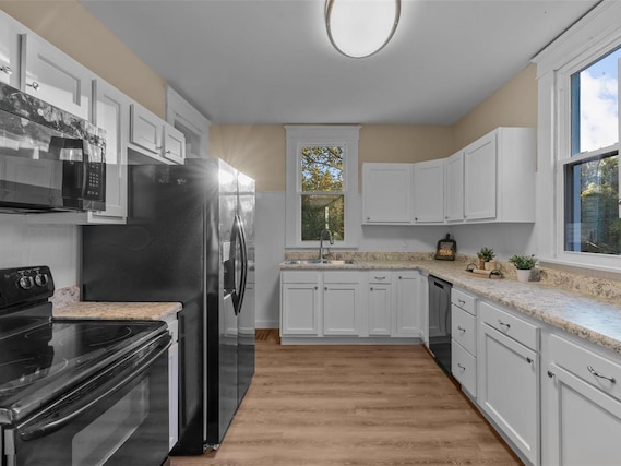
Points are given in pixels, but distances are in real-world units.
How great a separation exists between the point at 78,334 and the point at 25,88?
1.00 m

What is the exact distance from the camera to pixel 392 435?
2.07m

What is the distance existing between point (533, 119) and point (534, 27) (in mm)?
705

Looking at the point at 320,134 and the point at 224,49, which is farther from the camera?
the point at 320,134

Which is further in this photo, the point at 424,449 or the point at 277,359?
the point at 277,359

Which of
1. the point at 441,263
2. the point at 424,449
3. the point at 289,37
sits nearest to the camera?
the point at 424,449

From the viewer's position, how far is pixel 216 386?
6.54 ft

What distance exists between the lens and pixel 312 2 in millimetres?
2019

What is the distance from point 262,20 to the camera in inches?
86.8

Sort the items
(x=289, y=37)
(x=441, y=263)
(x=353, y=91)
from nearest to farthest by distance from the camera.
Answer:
(x=289, y=37) → (x=353, y=91) → (x=441, y=263)

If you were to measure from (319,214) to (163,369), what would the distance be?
303cm

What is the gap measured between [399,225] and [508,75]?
1.88 meters

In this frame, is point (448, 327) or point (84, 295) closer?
point (84, 295)

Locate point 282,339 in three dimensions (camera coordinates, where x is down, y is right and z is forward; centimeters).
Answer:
(118, -31, 374)

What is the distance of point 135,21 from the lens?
2257 millimetres

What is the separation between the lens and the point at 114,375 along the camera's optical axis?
1.22m

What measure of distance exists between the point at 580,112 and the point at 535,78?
1.79 feet

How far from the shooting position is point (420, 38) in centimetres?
234

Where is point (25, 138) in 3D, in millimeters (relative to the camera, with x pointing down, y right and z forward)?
(-321, -960, 1188)

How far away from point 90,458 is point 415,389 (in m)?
2.25

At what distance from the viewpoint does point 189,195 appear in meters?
1.95

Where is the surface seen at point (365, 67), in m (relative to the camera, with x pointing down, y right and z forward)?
(-1.36, 0.45, 2.76)

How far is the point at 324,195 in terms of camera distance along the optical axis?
437 centimetres
